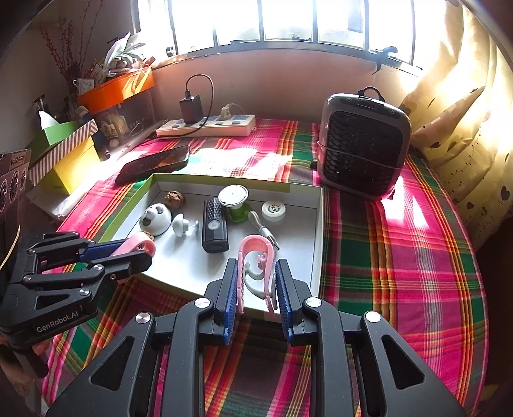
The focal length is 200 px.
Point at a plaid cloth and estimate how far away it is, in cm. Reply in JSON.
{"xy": [399, 258], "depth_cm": 18.0}
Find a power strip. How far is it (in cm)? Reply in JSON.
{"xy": [237, 125], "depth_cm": 38.9}
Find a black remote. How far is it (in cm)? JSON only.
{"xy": [214, 233], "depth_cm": 19.5}
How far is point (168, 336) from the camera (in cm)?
6.2
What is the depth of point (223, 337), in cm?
6.5
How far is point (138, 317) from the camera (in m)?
0.06
